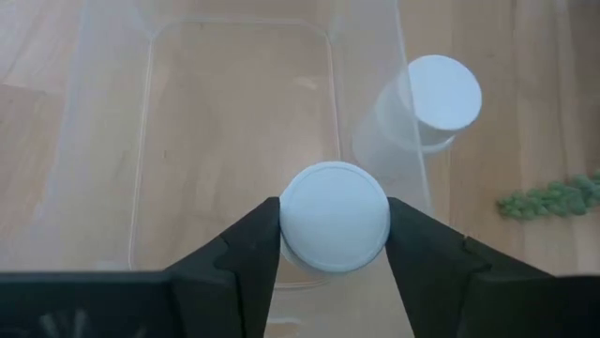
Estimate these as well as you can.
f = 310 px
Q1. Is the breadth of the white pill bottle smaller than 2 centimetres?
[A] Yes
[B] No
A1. B

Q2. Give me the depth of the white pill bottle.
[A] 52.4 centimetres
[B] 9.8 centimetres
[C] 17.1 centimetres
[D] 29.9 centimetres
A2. B

